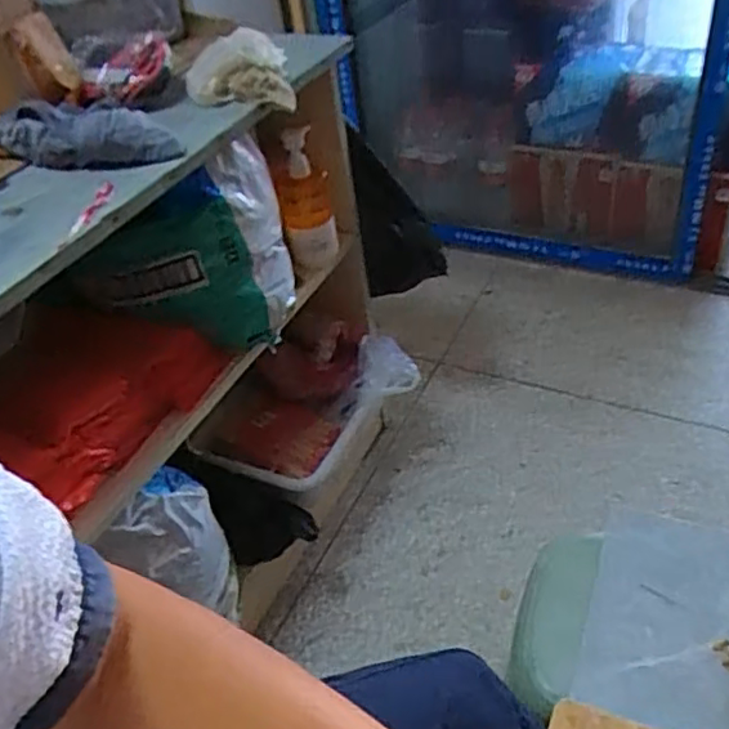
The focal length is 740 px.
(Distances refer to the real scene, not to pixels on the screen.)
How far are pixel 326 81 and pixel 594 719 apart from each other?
0.906 meters

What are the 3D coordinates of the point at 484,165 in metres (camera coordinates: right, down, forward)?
(0.348, -0.574, 2.100)

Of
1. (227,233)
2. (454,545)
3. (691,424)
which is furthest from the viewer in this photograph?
(691,424)

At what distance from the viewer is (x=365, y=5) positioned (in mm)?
2673

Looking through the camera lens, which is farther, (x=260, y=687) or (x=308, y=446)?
(x=308, y=446)

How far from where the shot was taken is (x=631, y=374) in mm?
1647

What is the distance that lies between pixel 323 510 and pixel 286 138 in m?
0.631

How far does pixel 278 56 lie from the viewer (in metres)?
0.942

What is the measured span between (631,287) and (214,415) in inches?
46.09

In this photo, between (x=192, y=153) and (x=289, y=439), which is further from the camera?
(x=289, y=439)

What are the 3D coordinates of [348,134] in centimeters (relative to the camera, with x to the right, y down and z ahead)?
(-2.5, -35.9, 113.9)

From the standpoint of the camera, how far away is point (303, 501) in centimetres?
117.3

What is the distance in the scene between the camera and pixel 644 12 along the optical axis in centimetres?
179.7

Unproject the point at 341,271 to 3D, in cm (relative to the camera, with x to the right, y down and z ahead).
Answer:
(-3.9, -16.2, 127.2)

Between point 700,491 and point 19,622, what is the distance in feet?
4.442

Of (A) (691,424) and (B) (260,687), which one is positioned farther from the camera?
(A) (691,424)

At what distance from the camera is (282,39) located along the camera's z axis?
1.032m

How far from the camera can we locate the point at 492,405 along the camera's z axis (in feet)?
5.245

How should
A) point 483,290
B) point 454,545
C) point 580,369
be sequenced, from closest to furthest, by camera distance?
point 454,545, point 580,369, point 483,290

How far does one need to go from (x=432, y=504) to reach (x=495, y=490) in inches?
4.98

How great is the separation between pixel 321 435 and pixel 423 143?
1.340 metres

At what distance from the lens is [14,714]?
0.900 ft

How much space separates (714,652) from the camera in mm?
399
